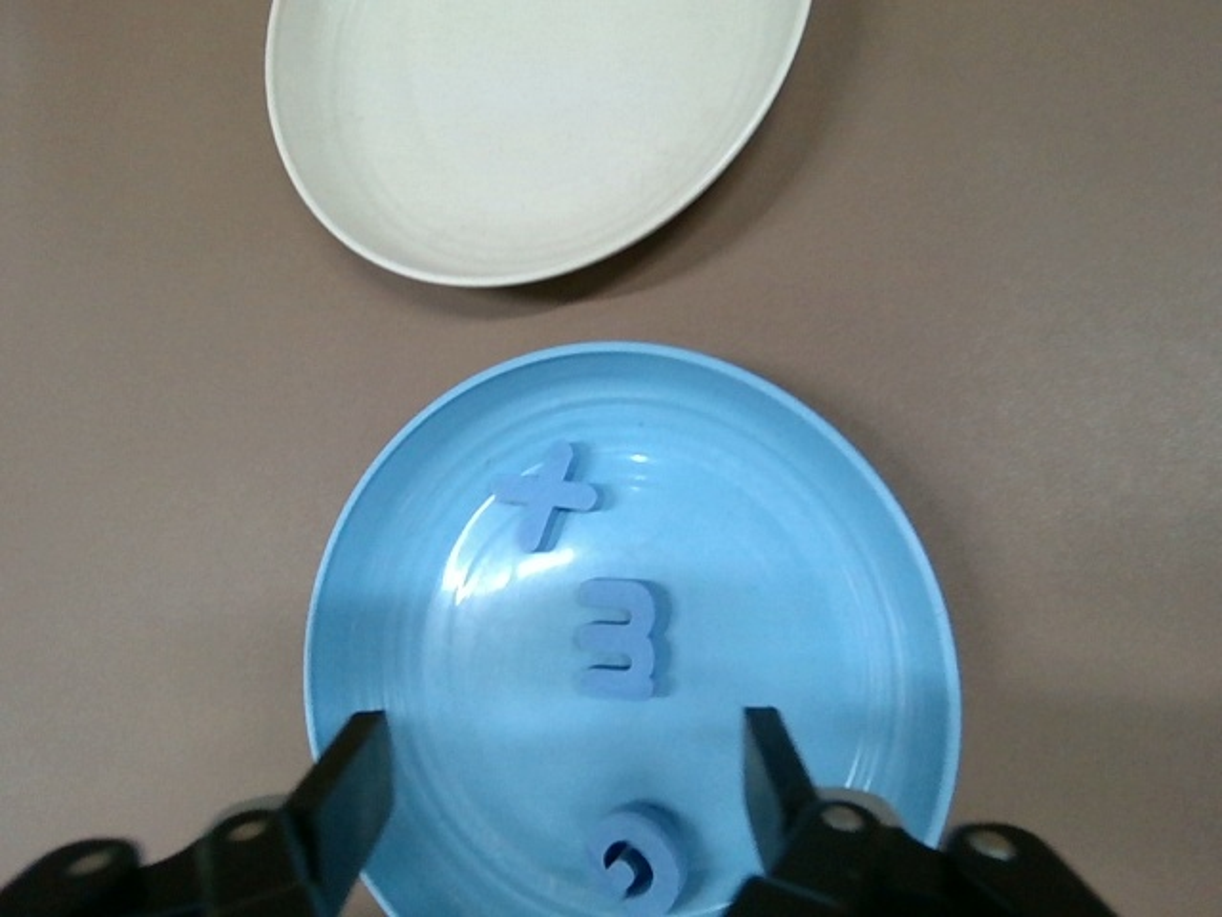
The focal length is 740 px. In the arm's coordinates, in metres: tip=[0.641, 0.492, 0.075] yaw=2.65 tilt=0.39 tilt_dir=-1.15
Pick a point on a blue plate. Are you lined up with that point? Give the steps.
Blue plate: pixel (778, 562)
Going straight down, the gripper lands at: (639, 683)
Error right in the picture ≈ 0.042 m
Error up in the picture ≈ 0.035 m
Picture right, in the arm's axes = (cos(yaw), sin(yaw)) = (cos(2.65), sin(2.65)) = (-0.882, 0.472)
Picture up, in the arm's axes = (-sin(yaw), cos(yaw)) = (-0.472, -0.882)
Move = error right × picture right + error up × picture up = 0.042 × (-0.882, 0.472) + 0.035 × (-0.472, -0.882) = (-0.054, -0.011) m
Goal = tip + move = (0.641, 0.492) + (-0.054, -0.011) = (0.587, 0.481) m
Length of the move = √((-0.054)² + (-0.011)²) = 0.055 m
Lined up (within 0.02 m)? 0.055 ≥ 0.02, so no
